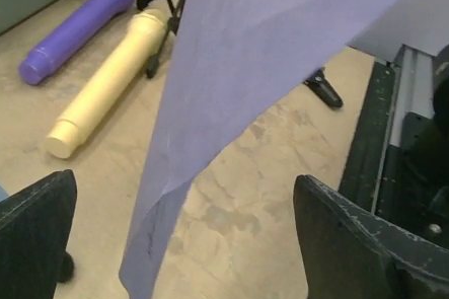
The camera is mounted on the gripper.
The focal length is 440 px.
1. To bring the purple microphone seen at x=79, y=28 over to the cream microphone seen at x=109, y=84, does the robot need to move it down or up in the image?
Down
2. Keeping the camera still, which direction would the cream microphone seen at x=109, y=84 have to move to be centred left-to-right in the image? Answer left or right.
Right
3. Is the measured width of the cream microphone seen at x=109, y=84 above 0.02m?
Yes
